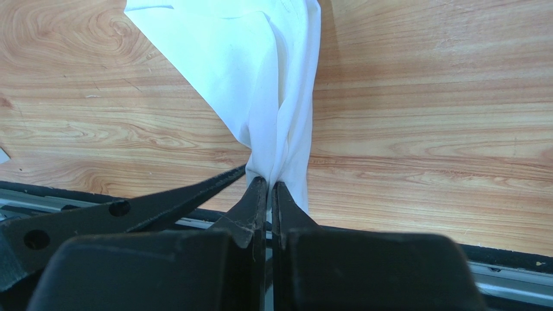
Tell me the distance between point 229,42 and point 525,103. (in centimetres)
16.3 centimetres
Tell me the distance between point 424,134 and point 198,61. (in centimetres)
15.0 centimetres
Tell me the distance between point 532,246 and point 475,184. (in centimetres)
6.1 centimetres
